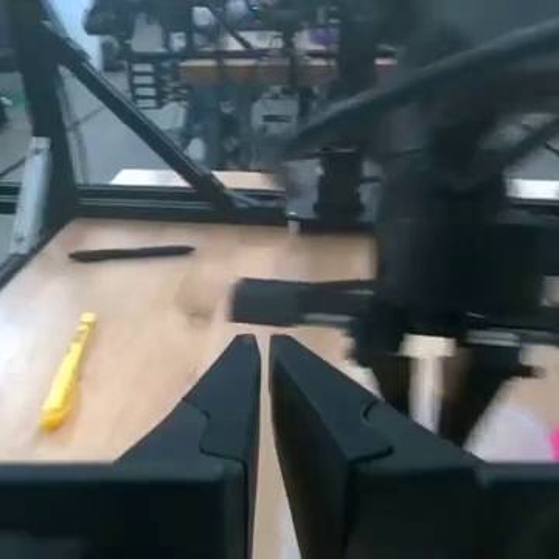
Input: From where the fingers are now, what move reaches the yellow pen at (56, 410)? Give all three directions. Round it.
Output: 0.13 m left, 0.17 m down, 0.21 m forward
